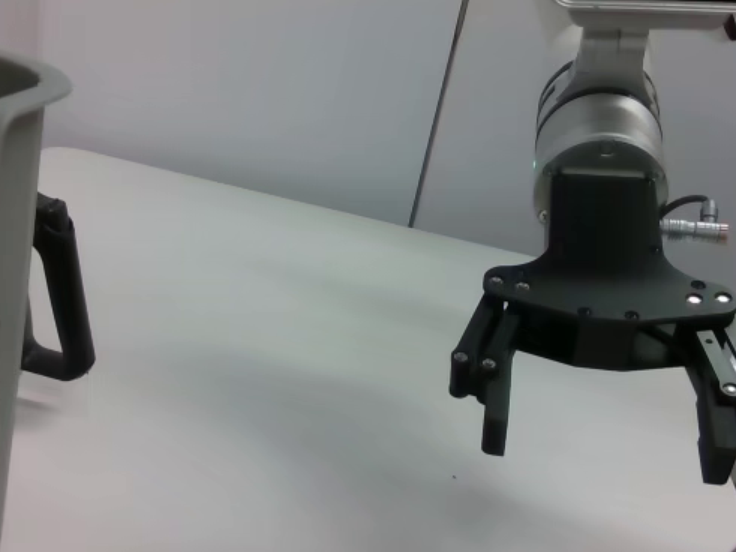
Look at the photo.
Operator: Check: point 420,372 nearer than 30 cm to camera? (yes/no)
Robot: no
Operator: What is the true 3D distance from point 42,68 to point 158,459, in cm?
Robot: 21.3
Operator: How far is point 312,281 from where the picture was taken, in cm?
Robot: 70.1
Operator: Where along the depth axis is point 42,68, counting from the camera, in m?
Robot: 0.303
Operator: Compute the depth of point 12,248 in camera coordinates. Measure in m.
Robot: 0.285
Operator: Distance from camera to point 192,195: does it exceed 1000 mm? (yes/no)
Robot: no
